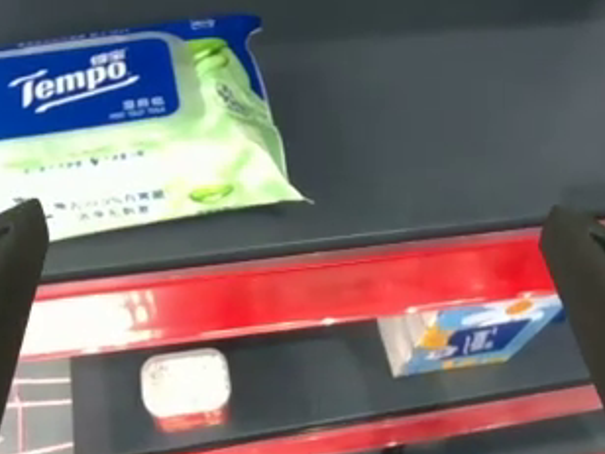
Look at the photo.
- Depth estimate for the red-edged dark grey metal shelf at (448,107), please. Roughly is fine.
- I'd estimate 39 cm.
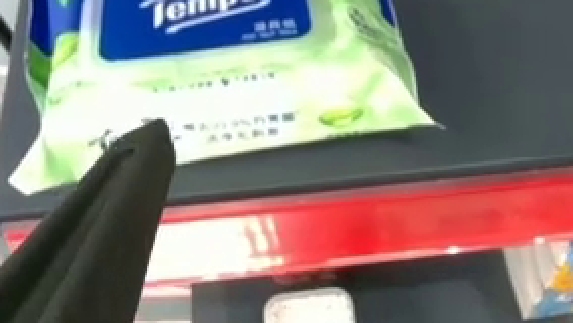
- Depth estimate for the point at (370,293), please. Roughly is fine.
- I'd estimate 74 cm.
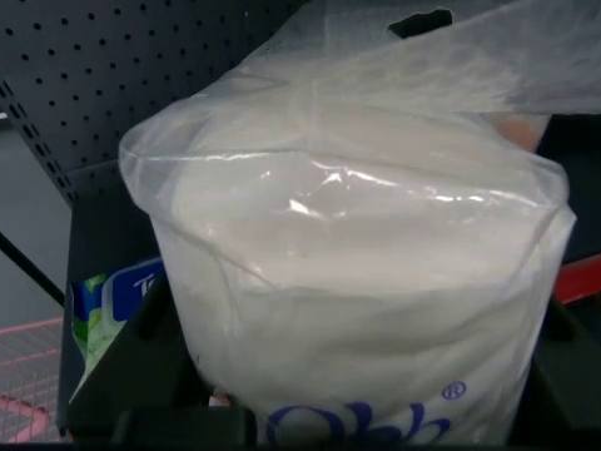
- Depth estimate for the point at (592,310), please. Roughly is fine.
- I'd estimate 83 cm.
